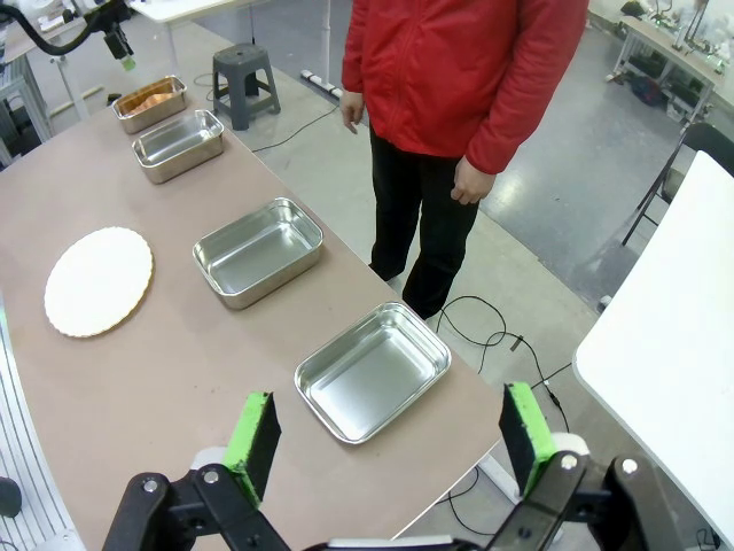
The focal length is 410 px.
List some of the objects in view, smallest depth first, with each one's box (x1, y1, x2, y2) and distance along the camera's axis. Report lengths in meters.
1. white table: [0, 109, 501, 551], 0.532 m
2. silver metal tray: [295, 303, 451, 444], 0.554 m
3. white table: [573, 153, 734, 549], 0.609 m
4. white round plate: [45, 227, 153, 337], 0.609 m
5. silver metal tray: [193, 197, 323, 309], 0.653 m
6. silver metal tray: [132, 110, 224, 184], 0.797 m
7. silver metal tray: [111, 76, 187, 134], 0.817 m
8. gray plastic stool: [212, 44, 281, 130], 1.972 m
9. white table: [300, 0, 342, 99], 2.553 m
10. white table: [612, 16, 725, 122], 2.558 m

